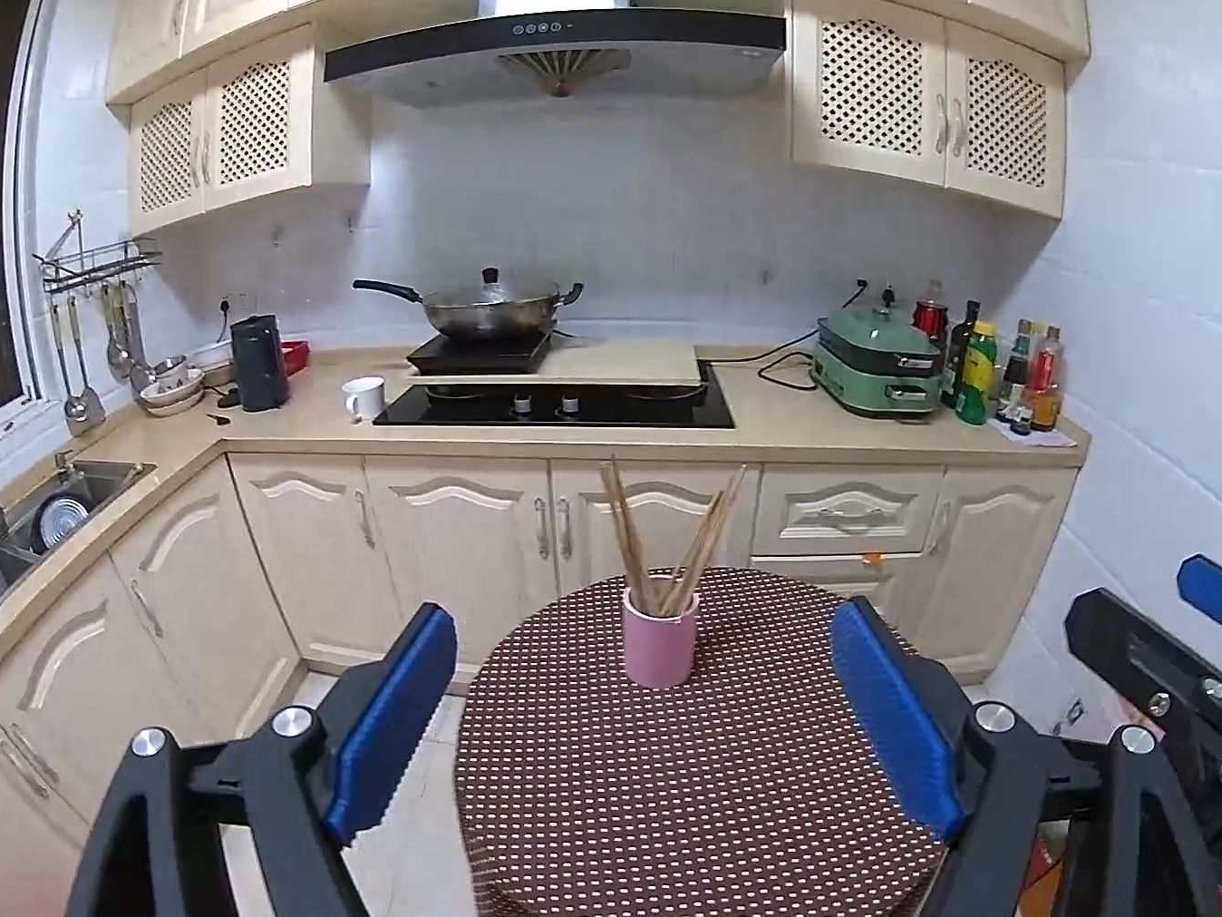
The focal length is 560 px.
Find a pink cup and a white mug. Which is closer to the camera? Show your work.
Pink cup: pixel (657, 644), depth ≈ 56.3 cm
White mug: pixel (360, 395), depth ≈ 104.9 cm
Depths: 56.3 < 104.9
Closer to the camera: pink cup
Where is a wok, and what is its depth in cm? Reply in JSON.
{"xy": [466, 313], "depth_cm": 109.0}
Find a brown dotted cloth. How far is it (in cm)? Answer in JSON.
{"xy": [712, 836], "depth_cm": 42.0}
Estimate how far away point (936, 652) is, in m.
1.254
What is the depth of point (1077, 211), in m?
0.934
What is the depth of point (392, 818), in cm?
99.1
